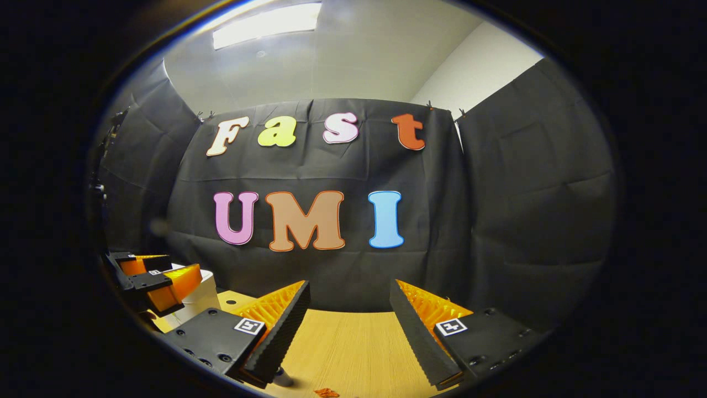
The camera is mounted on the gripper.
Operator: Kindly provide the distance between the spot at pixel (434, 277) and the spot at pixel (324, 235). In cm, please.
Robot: 52.7 cm
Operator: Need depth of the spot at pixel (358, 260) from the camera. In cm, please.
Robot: 72.2 cm
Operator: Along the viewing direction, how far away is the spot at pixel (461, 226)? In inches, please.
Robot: 29.5 in
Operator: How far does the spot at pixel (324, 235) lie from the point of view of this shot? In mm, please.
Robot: 740 mm
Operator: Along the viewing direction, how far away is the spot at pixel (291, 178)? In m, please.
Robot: 0.795 m
